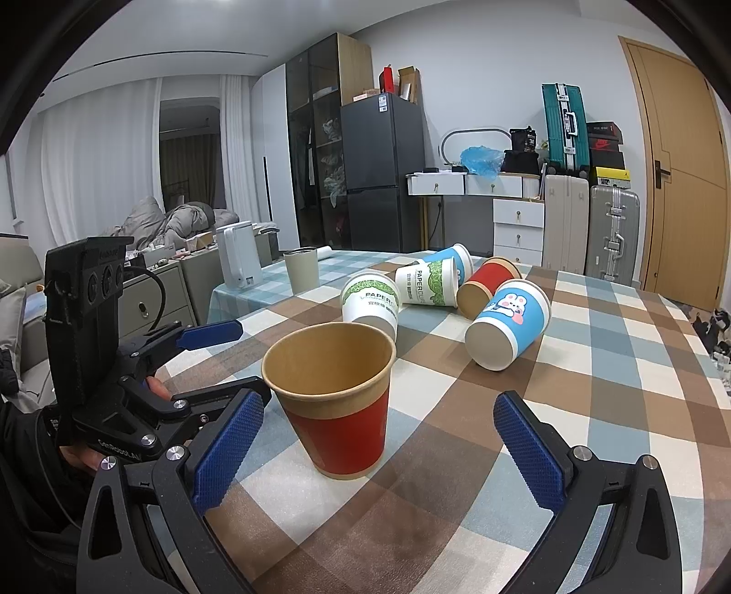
Can you tell how far point (x=511, y=107) is from the camera, in metres? Round it. Number only.
1.5
depth from camera for point (x=239, y=198)
Give it in metres. Round it. Number only.
2.8
Given point (x=275, y=446) and point (x=320, y=213), return the one farther from the camera.
point (x=320, y=213)
Point (x=200, y=205) is less than 3m from camera, true? Reply YES or NO.
YES
Guess how far point (x=355, y=98) is from the lens. Give it in metres. Round it. Number only.
1.9
